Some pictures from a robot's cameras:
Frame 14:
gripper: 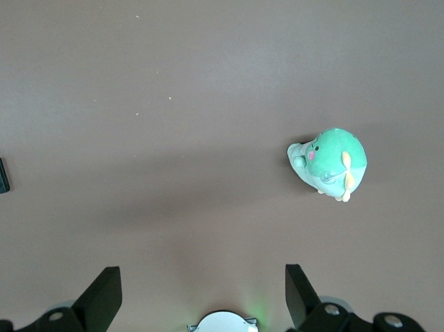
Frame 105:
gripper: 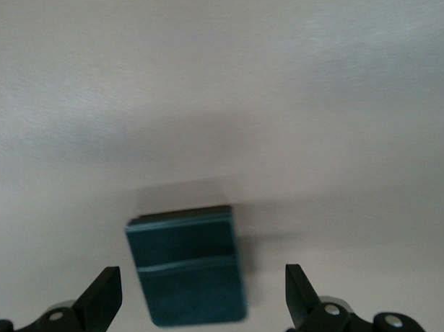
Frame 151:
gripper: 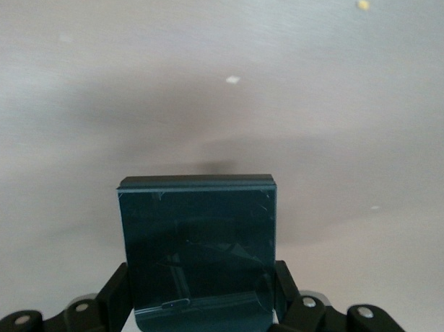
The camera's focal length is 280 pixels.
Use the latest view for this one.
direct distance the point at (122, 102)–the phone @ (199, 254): 101 mm.
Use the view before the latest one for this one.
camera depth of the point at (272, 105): 166 mm.
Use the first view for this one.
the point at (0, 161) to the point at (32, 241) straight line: 211 mm.
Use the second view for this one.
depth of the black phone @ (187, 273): 178 mm.
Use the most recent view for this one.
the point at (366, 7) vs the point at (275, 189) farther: The point at (366, 7).
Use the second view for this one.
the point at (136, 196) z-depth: 188 mm.
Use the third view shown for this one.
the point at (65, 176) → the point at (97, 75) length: 71 mm.
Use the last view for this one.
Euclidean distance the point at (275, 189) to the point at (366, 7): 117 mm.
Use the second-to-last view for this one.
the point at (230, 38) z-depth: 159 mm.
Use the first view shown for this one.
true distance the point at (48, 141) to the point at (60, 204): 155 mm.
